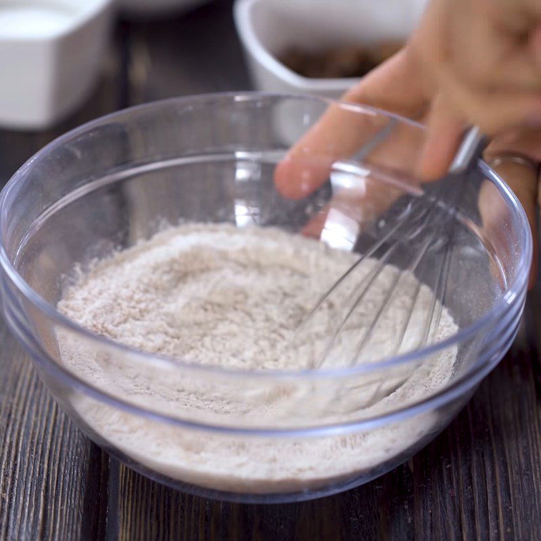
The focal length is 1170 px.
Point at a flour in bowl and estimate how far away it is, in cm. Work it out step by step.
Position in the image: (249, 335)
Opposite edges: (59, 308), (430, 394)
Size in the image = √((430 − 59)² + (394 − 308)²) = 381 px
Physical size ≈ 14.7 cm
Distance from the camera = focal length × physical size ÷ size in the image = 1170 × 14.7 ÷ 381 = 45.1 cm
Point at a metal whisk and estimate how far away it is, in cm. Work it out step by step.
Position in the image: (374, 258)
Opposite edges: (332, 364), (484, 138)
Size in the image = √((484 − 332)² + (364 − 138)²) = 272 px
Physical size ≈ 11.4 cm
Distance from the camera = focal length × physical size ÷ size in the image = 1170 × 11.4 ÷ 272 = 49.0 cm
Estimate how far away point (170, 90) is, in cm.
66.0
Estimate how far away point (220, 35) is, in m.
0.73
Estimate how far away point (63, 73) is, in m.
0.60
